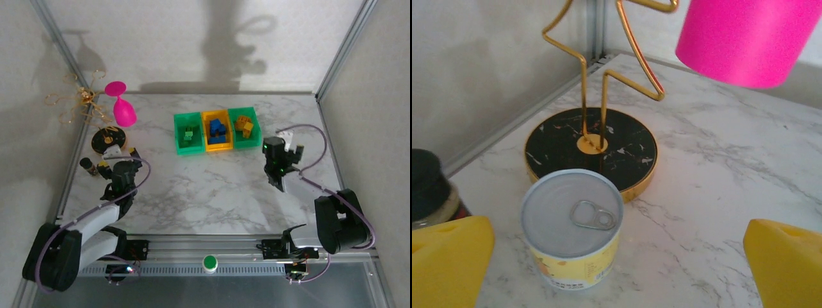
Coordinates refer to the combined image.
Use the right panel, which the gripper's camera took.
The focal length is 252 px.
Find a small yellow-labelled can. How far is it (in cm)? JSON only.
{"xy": [572, 228], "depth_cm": 17.3}
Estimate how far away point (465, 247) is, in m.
0.077
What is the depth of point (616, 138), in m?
0.303
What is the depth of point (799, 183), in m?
0.296
